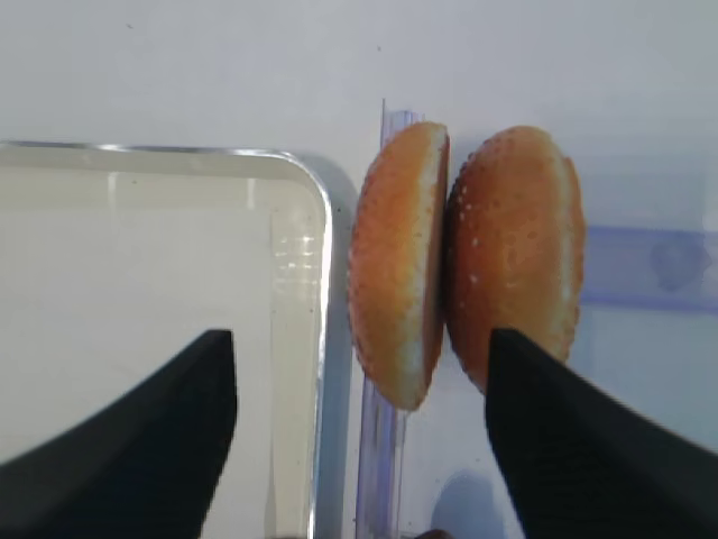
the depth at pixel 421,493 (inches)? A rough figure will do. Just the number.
10
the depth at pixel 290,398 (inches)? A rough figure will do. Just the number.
10
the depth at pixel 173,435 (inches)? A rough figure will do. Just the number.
3
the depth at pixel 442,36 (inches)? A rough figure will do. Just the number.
10
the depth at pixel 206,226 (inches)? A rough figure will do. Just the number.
11
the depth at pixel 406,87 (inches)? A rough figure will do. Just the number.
10
